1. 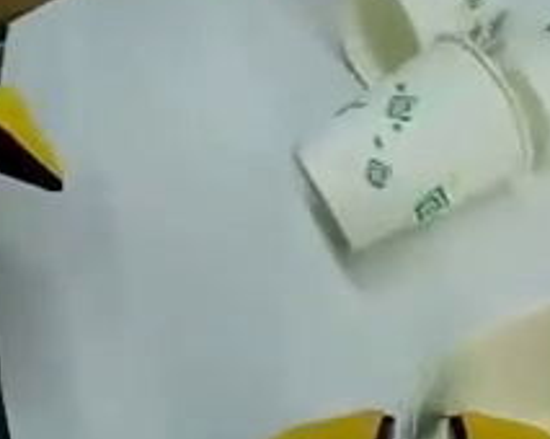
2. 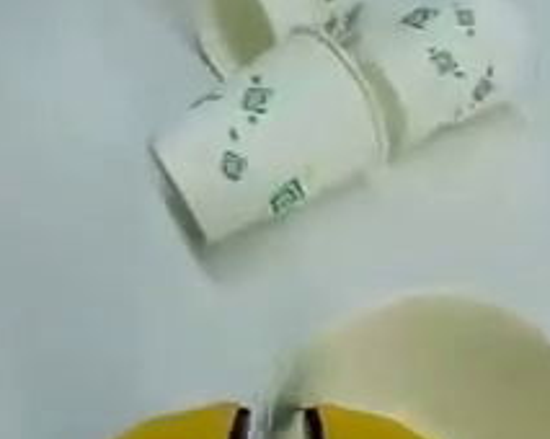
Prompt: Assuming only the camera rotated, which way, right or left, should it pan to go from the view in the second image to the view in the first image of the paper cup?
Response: left

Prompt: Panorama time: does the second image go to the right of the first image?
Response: yes

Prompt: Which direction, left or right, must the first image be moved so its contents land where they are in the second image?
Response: left

